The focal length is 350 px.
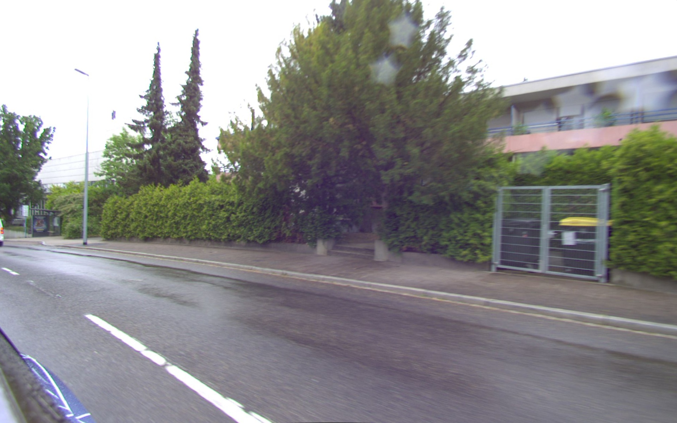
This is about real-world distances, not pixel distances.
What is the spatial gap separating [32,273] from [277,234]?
7570mm

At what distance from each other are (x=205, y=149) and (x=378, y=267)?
20002 mm

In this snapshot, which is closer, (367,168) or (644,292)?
(644,292)

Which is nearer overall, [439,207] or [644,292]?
[644,292]

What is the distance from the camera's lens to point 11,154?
42.4m

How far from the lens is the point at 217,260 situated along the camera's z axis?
12332 mm

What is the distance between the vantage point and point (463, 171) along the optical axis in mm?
8595

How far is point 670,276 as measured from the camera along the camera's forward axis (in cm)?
676

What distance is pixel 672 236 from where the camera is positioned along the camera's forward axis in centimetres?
660

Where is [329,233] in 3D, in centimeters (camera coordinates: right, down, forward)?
(-15, 79, 1261)

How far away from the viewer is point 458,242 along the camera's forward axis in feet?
30.9

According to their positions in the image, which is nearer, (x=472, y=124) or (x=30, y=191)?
(x=472, y=124)

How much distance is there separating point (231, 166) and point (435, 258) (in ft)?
25.9

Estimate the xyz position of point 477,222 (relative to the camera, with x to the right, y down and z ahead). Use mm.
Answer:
(3708, 317, 9029)

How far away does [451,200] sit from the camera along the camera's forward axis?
9427 mm

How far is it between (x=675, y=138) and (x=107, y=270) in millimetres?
14152

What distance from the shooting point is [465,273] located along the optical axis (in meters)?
8.79

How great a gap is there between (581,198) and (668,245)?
9.25 ft

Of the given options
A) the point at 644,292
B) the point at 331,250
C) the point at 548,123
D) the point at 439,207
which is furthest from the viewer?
the point at 548,123

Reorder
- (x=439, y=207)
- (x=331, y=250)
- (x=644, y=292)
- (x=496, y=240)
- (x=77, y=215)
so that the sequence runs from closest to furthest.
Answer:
(x=644, y=292) → (x=496, y=240) → (x=439, y=207) → (x=331, y=250) → (x=77, y=215)

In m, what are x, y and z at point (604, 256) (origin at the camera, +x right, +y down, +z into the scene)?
(5.80, 0.97, 7.53)

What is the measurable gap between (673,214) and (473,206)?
3.77 metres

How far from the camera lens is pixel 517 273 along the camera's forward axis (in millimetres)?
8608
